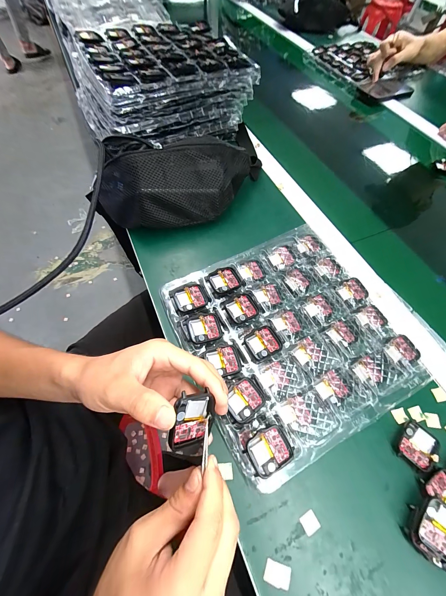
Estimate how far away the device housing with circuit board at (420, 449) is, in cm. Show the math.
Edges: (399, 432), (438, 463)
Actual size: about 5.6 cm
Size in pixels = sqrt((438 - 399)^2 + (463 - 432)^2) = 50 px
Focal length: about 240 px
Depth = focal length * actual size / size in pixels = 240 * 5.6 / 50 = 26.9 cm
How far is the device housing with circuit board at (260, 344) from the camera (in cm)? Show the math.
Edges: (248, 352), (276, 335)
Actual size: about 4.2 cm
Size in pixels = sqrt((276 - 248)^2 + (352 - 335)^2) = 33 px
Depth = focal length * actual size / size in pixels = 240 * 4.2 / 33 = 30.5 cm
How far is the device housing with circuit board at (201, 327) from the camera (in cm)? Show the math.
Edges: (188, 333), (219, 324)
Actual size: about 4.3 cm
Size in pixels = sqrt((219 - 188)^2 + (333 - 324)^2) = 32 px
Depth = focal length * actual size / size in pixels = 240 * 4.3 / 32 = 32.2 cm
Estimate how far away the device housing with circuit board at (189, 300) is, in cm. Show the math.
Edges: (175, 305), (204, 292)
Actual size: about 4.4 cm
Size in pixels = sqrt((204 - 175)^2 + (305 - 292)^2) = 32 px
Depth = focal length * actual size / size in pixels = 240 * 4.4 / 32 = 33.0 cm
